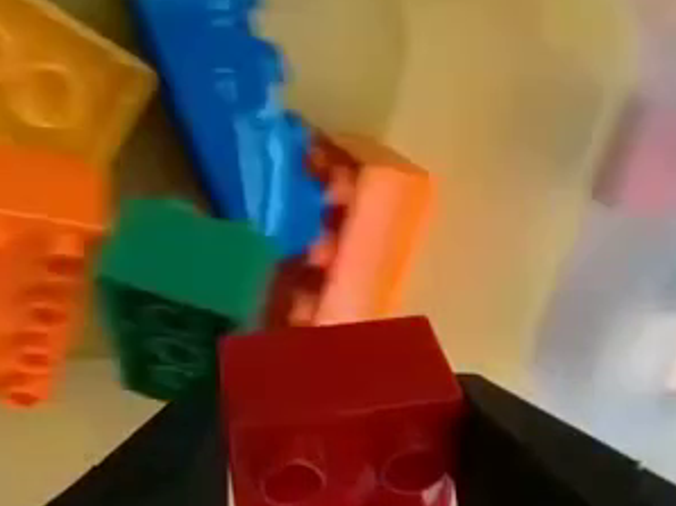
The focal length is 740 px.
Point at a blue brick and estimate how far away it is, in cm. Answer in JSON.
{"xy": [223, 69], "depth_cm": 13.9}
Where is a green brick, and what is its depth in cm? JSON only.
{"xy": [187, 264], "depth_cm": 13.6}
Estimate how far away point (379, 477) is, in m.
0.101
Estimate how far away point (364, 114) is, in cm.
17.7
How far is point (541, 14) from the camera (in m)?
0.178
